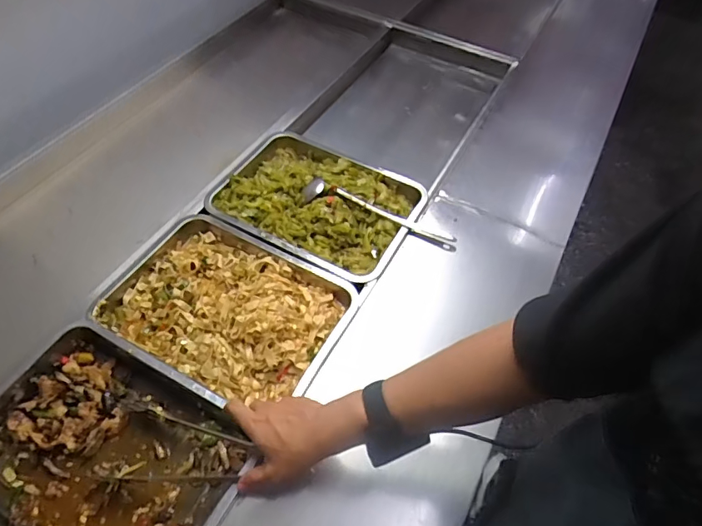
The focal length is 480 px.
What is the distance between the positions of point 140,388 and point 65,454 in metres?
0.117

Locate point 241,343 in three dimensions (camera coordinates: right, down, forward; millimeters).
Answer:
(-159, 116, 696)

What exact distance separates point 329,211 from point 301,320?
0.223 meters

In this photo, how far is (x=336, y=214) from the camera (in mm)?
857

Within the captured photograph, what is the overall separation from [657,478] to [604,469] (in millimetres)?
42

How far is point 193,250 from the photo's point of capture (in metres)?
0.807

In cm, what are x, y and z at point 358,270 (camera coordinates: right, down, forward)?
(1.3, 1.2, 82.2)

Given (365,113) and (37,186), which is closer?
(37,186)

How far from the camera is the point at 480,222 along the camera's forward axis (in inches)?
34.99

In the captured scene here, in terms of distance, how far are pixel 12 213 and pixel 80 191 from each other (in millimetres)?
125

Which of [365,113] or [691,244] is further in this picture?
[365,113]

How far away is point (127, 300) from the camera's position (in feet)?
2.500

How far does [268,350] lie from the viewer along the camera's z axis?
0.684 metres

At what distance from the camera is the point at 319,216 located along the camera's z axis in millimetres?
844

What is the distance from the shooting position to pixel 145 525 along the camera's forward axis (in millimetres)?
589

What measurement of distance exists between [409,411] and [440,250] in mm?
444

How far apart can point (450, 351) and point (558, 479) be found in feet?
0.454

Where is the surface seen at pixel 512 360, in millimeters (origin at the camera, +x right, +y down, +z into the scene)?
(145, 88, 430)

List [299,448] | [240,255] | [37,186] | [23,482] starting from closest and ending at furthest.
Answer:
[299,448]
[23,482]
[240,255]
[37,186]

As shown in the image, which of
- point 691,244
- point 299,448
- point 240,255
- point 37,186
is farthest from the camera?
point 37,186

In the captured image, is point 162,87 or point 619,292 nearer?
point 619,292

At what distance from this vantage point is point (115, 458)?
632mm

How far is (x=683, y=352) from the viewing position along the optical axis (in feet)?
0.871
